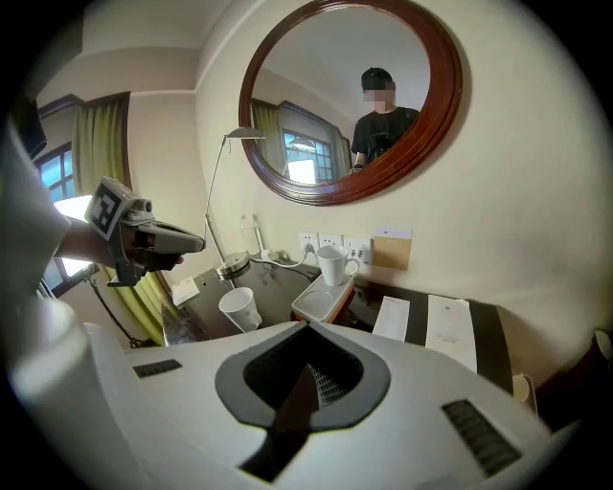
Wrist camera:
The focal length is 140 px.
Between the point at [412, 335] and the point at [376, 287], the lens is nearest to the point at [412, 335].
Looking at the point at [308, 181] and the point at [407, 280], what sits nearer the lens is the point at [407, 280].
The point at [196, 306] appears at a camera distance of 423 mm.
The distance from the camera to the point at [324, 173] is 392 mm.
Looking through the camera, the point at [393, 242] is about 358 mm away.
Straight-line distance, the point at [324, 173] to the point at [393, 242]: 276 mm.
